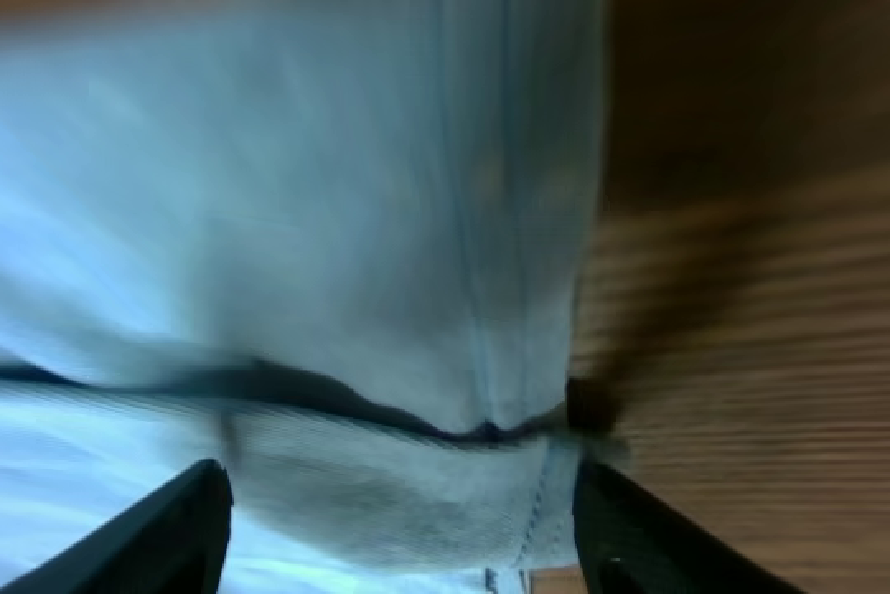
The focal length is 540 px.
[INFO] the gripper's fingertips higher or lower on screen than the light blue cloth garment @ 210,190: Lower.
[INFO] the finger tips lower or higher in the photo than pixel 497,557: Higher.
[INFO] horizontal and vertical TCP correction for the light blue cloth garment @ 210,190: Left: 3 cm, then up: 5 cm.
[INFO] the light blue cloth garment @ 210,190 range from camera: 8 cm.
